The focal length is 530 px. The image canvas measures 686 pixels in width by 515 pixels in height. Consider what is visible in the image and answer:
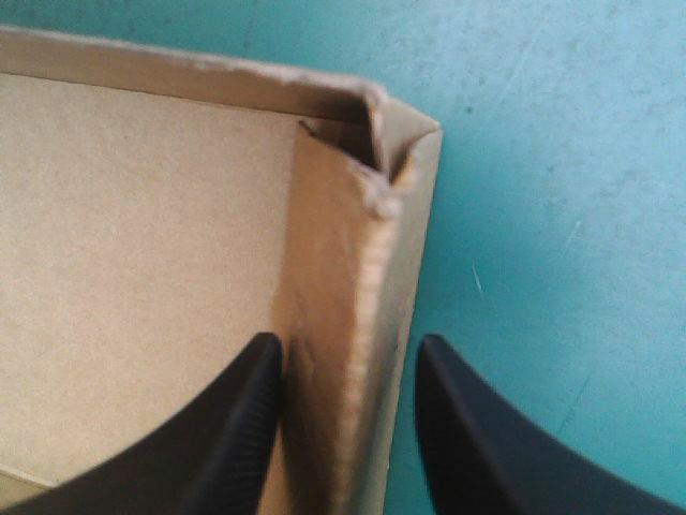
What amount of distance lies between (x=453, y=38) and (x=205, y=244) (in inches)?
4.37

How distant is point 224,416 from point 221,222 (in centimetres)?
11.7

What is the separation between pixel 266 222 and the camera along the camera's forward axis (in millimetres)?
189

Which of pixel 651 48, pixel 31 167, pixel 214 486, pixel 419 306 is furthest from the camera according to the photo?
pixel 31 167

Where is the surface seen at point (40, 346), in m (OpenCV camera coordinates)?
(-0.125, 0.047, 0.222)

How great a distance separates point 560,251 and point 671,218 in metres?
0.032

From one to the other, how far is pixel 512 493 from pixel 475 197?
4.59 inches

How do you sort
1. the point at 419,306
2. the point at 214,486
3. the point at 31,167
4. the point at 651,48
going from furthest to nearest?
the point at 31,167
the point at 419,306
the point at 651,48
the point at 214,486

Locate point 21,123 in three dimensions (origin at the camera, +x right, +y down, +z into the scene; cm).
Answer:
(-12.2, -4.2, 20.5)

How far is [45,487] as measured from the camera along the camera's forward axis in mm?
235

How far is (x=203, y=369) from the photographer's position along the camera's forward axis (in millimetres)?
205

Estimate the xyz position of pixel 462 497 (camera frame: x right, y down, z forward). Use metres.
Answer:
(0.019, 0.041, 0.083)

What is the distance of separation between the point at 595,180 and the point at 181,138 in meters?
0.138

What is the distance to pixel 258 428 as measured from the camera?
0.099 metres

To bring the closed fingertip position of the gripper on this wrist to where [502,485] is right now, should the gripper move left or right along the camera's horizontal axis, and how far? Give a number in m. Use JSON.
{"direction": "right", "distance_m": 0.019}

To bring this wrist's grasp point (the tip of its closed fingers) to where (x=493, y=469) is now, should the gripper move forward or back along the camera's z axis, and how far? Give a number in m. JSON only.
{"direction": "back", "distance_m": 0.052}

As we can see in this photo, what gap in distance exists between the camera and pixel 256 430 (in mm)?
98

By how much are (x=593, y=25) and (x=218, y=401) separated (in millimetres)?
144

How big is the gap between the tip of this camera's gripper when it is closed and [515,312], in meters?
0.076

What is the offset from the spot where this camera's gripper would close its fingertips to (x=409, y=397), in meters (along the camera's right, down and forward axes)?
(0.023, 0.026, 0.066)

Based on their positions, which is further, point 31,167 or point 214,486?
point 31,167

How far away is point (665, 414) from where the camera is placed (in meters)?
0.168

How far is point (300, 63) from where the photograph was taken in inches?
6.96

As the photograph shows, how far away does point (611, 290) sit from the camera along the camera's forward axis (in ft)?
0.543

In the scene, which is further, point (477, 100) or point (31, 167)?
point (31, 167)

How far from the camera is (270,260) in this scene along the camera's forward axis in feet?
0.626

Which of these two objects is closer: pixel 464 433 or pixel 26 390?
pixel 464 433
